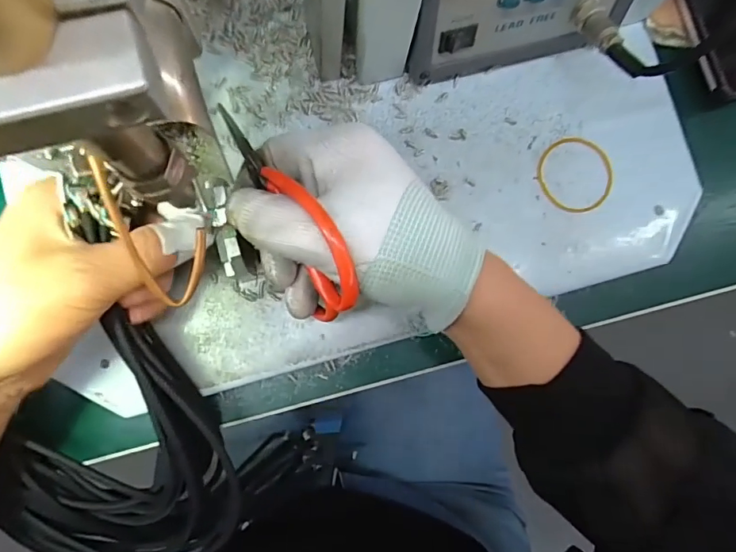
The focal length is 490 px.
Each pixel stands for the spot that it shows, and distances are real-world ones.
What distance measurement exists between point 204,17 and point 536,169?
220mm

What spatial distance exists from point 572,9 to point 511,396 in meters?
0.216

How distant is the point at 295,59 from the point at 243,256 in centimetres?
13.4

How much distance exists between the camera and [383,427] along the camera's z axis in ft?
1.648

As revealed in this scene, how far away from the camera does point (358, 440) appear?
0.509 metres

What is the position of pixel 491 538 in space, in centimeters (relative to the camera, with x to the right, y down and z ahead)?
(11.2, 24.0, 44.2)

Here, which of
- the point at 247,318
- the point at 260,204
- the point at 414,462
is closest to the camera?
the point at 260,204

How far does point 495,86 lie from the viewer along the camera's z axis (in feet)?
0.985

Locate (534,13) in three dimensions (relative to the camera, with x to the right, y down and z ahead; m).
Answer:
(0.092, -0.146, 0.270)

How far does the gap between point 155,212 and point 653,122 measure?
300 mm

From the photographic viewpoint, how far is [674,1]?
0.316 m

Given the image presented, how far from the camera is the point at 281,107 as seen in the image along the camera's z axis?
11.34 inches

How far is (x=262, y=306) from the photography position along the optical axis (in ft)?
0.906

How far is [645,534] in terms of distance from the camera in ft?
0.710

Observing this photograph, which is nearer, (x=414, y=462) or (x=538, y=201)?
(x=538, y=201)

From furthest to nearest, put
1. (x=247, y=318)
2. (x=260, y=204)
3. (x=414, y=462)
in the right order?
(x=414, y=462) → (x=247, y=318) → (x=260, y=204)

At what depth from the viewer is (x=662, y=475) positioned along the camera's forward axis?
21.8cm

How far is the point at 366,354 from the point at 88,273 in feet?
0.501

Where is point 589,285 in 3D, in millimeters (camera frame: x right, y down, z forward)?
(136, 6, 297)

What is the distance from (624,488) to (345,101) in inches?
9.82

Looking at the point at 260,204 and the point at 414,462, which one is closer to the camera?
the point at 260,204

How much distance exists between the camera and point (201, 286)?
27.4 centimetres

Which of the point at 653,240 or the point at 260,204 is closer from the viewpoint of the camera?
the point at 260,204
